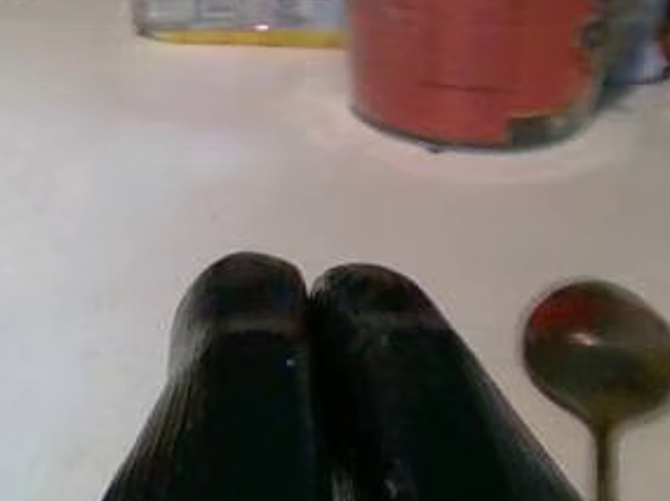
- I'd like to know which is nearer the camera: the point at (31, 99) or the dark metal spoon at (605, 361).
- the dark metal spoon at (605, 361)
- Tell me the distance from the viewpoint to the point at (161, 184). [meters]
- about 0.35 m
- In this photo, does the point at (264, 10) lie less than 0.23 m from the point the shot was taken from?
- no
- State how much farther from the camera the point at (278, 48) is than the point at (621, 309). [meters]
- about 0.20 m
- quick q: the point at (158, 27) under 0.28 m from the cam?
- no
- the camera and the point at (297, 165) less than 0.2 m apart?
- no
